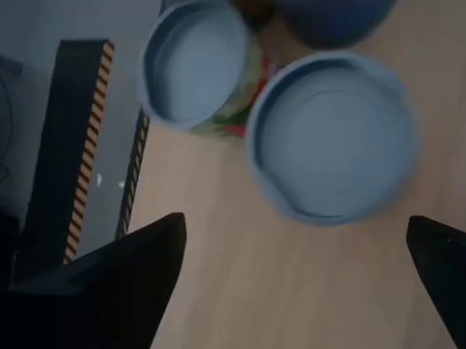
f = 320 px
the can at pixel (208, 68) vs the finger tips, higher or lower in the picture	higher
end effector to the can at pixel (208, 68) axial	5.8 cm
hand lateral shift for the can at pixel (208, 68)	4.2 cm left
